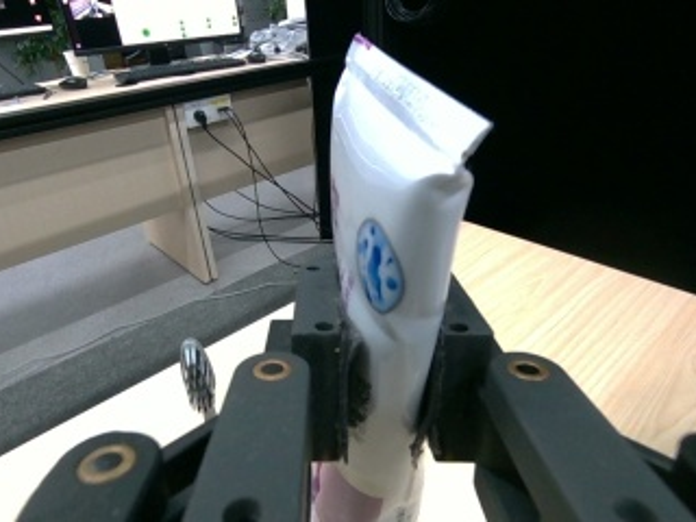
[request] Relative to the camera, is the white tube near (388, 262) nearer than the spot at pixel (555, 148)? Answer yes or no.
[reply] yes
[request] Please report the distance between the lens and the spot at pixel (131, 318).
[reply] 163.4 cm
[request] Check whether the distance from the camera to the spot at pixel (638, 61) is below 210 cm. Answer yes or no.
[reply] yes
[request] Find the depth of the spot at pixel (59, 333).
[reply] 158.0 cm
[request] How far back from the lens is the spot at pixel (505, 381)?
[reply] 7.1 cm
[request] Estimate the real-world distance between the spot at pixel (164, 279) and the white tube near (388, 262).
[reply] 193.1 cm
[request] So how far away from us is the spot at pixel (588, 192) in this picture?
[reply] 119.3 cm
